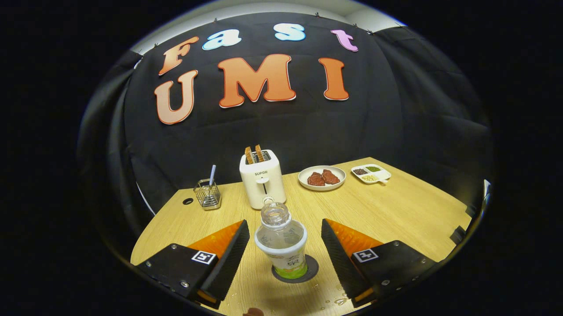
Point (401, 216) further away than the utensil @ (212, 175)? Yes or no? No.
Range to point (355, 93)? 28.2 inches.
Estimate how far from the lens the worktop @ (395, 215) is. 12.0 inches.
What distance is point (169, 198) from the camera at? 26.6 inches.
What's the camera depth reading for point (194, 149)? 24.5 inches.
